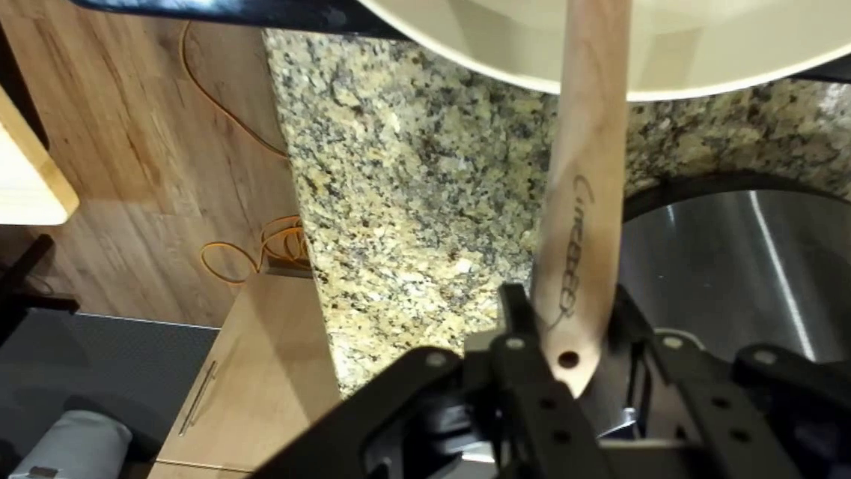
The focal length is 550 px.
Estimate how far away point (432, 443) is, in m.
0.121
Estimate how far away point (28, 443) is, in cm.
316.1
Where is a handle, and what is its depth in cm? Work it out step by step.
Position in the image: (578, 249)
Edge pixels: (547, 191), (622, 200)
Span in the image = sqrt((622 - 547)^2 + (200 - 191)^2) = 76 px
Actual span: about 2.0 cm
Depth = focal length * actual span / span in the image = 550 * 2.0 / 76 = 14.5 cm
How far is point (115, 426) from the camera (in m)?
2.842
